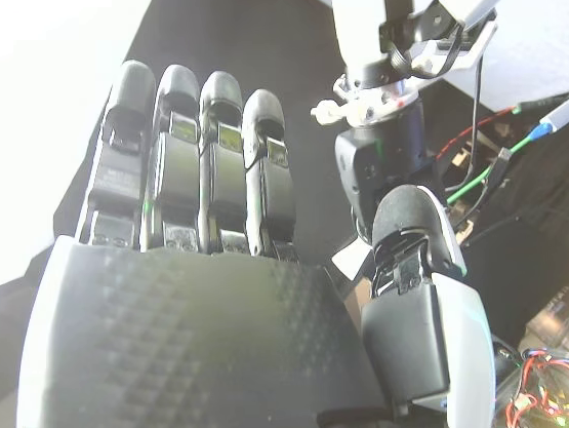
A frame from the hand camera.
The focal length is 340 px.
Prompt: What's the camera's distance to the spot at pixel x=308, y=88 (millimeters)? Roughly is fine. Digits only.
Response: 763

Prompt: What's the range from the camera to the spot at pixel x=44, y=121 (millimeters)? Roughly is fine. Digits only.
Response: 494

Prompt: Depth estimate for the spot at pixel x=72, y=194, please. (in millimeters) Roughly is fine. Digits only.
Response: 636

